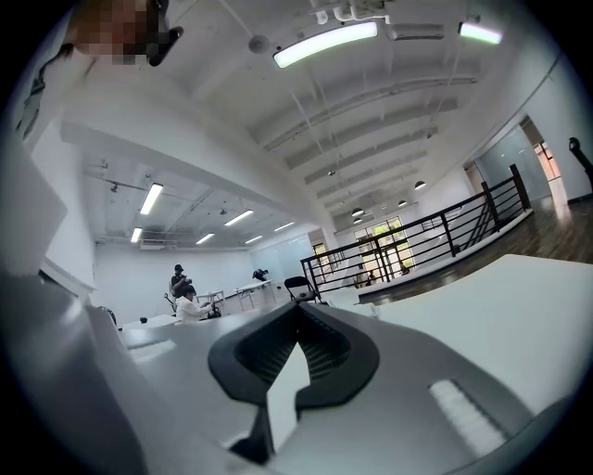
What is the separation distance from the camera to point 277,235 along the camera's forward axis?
599.3cm

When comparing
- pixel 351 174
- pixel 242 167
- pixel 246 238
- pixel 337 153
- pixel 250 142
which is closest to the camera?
pixel 242 167

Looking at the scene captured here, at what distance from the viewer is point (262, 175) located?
2.272 meters

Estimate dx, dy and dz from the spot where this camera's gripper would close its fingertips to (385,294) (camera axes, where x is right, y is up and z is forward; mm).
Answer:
(1442, -982, 1910)

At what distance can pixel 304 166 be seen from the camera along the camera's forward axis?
403.6 cm

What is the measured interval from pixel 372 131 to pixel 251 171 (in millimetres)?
3027

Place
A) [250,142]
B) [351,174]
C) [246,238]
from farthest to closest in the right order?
[246,238] > [351,174] > [250,142]

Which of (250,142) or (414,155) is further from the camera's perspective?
(414,155)

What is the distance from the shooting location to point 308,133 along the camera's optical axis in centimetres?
276.0

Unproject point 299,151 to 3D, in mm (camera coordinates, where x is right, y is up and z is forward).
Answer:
(-14, 2108, 3328)

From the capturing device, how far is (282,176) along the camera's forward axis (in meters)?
3.074

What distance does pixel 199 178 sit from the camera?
128.6 centimetres

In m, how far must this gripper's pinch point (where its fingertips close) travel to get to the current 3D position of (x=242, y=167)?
2.133

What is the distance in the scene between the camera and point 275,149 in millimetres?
2995

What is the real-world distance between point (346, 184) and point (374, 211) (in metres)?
1.717

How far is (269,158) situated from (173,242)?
5064 mm

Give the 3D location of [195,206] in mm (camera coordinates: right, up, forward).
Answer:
(-3006, 762, 3444)

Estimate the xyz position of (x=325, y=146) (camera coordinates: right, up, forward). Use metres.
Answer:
(0.645, 2.206, 3.191)

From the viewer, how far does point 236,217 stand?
4030 millimetres

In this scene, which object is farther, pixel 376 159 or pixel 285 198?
pixel 376 159

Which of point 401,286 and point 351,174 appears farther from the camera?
point 351,174

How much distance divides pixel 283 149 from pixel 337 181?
2924mm

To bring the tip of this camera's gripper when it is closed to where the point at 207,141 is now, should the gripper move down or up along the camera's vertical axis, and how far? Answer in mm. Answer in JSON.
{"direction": "up", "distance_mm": 1132}

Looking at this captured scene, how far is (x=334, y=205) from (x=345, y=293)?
19.514 ft

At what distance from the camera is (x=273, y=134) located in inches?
86.75

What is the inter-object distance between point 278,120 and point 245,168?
118.9 cm

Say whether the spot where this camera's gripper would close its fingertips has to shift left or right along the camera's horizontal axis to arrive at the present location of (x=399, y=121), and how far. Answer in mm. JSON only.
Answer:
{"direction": "right", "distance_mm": 2478}
